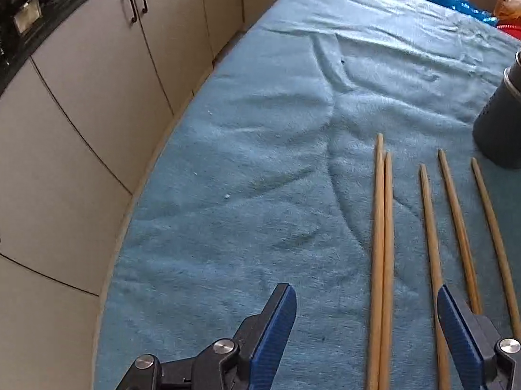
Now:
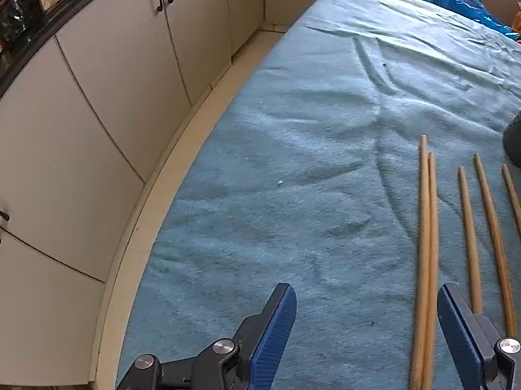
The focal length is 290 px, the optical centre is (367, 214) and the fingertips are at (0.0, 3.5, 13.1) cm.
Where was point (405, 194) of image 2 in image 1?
[358, 199]
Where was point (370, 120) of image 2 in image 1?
[323, 122]
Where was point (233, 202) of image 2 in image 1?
[183, 220]
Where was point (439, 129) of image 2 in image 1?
[399, 125]
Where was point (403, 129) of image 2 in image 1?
[358, 129]
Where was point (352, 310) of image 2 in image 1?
[301, 326]
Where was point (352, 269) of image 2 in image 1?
[301, 283]
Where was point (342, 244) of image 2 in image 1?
[290, 257]
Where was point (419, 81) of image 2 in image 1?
[379, 76]
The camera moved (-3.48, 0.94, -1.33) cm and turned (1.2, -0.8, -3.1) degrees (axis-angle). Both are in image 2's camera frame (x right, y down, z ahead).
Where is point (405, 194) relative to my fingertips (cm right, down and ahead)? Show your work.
Same point in image 1: (358, 199)
Lens distortion: small
Corrected for the turn = (358, 199) rotated by (-1.2, 0.8, 3.1) degrees = (363, 205)
Shift in x = 363 - 405 = -42 px
Pixels from centre = 363 - 367 = -4 px
Depth = (focal length * move right - pixels from centre * move ahead) / shift = (290 * (-3.48) - (-4) * (-1.33)) / (-42) = (-1009.2 - 5.32) / (-42) = -1014.52 / (-42) = 24.2 cm
Right of the camera = (x - centre x) * depth / focal length = (405 - 367) * 24.2 / 290 = 3.2 cm
Down from the camera = (y - centre y) * depth / focal length = (194 - 214) * 24.2 / 290 = -1.7 cm
Offset = (right, down, depth) - fingertips = (3.2, -1.7, 24.2) - (0.0, 3.5, 13.1) = (3.2, -5.2, 11.1) cm
Would closing now pinch that exact spot? no
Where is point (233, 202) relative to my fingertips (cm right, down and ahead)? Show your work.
Same point in image 1: (183, 220)
Lens distortion: too large to triangulate
Depth ≈ 20.0 cm
Right of the camera ≈ -10.0 cm
Down from the camera ≈ -0.9 cm
Offset = (right, down, depth) - fingertips = (-10.0, -0.9, 20.0) - (0.0, 3.5, 13.1) = (-10.0, -4.4, 6.9) cm
Would closing now pinch that exact spot? no
